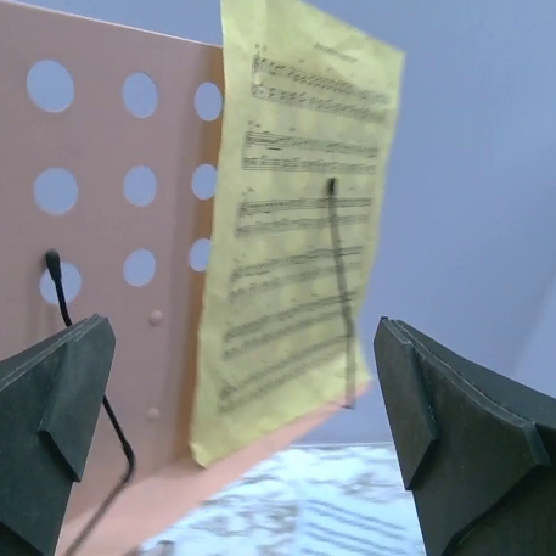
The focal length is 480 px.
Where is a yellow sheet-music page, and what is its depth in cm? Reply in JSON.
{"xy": [313, 86], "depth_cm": 30.5}
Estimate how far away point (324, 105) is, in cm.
31.9
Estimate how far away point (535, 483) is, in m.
0.06
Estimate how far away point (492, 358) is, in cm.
105.1
